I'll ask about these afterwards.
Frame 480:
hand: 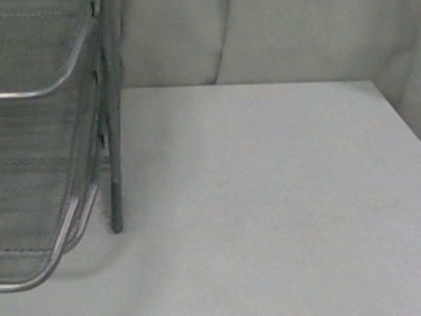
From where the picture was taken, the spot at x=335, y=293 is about 19.3 inches away.
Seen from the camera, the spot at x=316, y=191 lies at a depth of 23.9 inches.
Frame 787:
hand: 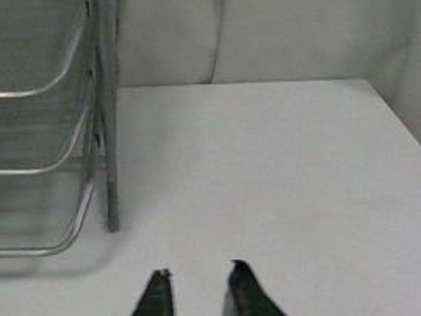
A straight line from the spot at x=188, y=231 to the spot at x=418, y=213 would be 8.2 inches long.
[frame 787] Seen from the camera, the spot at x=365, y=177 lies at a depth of 24.8 inches.
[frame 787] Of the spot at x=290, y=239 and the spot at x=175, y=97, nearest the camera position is the spot at x=290, y=239.
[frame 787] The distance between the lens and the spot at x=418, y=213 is 23.1 inches.
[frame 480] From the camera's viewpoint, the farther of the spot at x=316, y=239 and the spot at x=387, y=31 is the spot at x=387, y=31.
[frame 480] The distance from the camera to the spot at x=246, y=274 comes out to 19.7 inches.
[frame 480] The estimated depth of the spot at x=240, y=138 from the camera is 26.8 inches.
